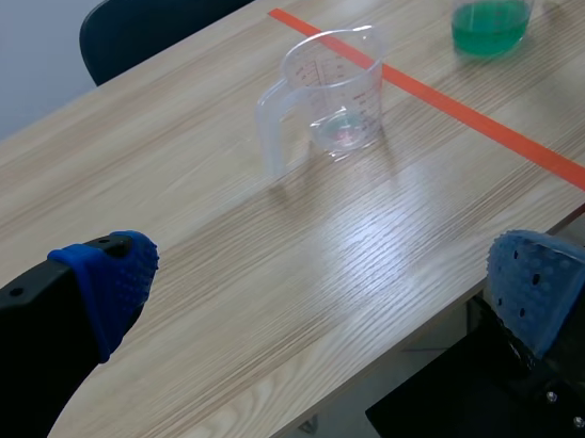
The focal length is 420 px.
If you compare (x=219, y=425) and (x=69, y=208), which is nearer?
(x=219, y=425)

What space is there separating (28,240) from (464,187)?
451mm

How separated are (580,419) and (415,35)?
456mm

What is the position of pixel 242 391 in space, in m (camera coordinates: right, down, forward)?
(-0.035, 0.123, 0.292)

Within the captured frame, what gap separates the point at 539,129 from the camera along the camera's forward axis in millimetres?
374

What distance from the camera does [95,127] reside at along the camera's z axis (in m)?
0.57

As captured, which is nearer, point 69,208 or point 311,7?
point 69,208

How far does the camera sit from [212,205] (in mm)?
418

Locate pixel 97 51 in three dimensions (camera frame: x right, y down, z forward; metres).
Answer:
(-0.301, -0.259, 0.650)

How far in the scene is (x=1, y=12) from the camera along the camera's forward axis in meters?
0.80

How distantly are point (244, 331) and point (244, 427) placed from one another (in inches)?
2.77

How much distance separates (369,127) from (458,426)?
1.092ft

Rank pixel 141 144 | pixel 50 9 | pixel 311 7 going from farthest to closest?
pixel 50 9 > pixel 311 7 > pixel 141 144

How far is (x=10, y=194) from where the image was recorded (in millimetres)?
523

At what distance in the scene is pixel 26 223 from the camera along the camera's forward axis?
0.48 meters

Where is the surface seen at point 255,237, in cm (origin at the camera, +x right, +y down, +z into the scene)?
(-3.3, 1.7, 37.8)

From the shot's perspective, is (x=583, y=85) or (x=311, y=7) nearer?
(x=583, y=85)

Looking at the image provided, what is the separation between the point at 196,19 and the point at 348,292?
581mm

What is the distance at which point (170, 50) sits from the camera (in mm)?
662

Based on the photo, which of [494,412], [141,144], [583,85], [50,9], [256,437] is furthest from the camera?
[50,9]

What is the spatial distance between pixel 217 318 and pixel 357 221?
142 millimetres

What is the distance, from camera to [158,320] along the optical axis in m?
0.35

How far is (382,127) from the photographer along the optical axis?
1.400 ft
